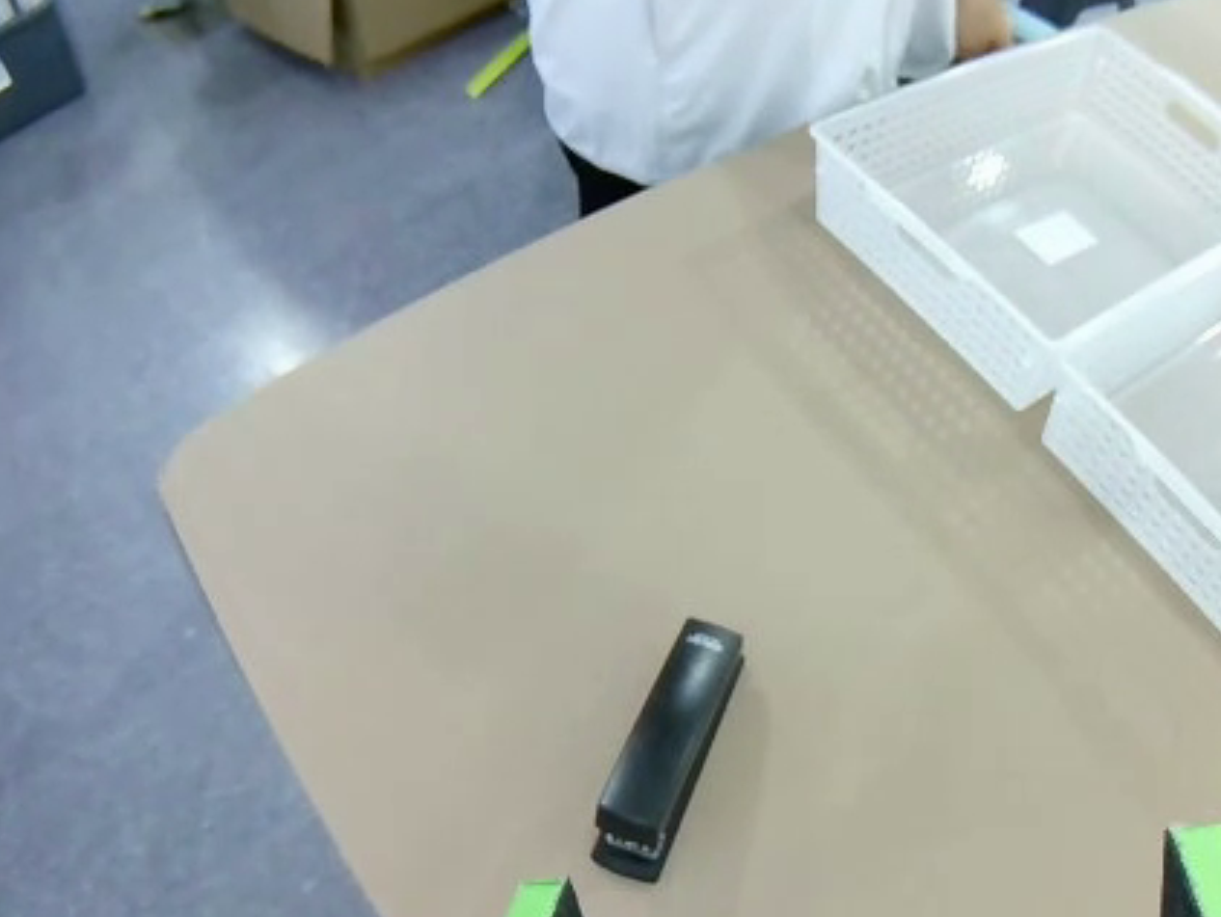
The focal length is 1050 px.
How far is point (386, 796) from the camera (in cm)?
47.1
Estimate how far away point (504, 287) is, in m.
0.616
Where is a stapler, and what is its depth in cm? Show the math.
Location: (672, 750)
Edges: (615, 873), (714, 622)
Size in pixels = sqrt((714 - 615)^2 + (873 - 622)^2) = 270 px
Actual size ≈ 12.2 cm
Depth = focal length * actual size / size in pixels = 1050 * 12.2 / 270 = 47.4 cm
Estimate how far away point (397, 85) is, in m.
2.090
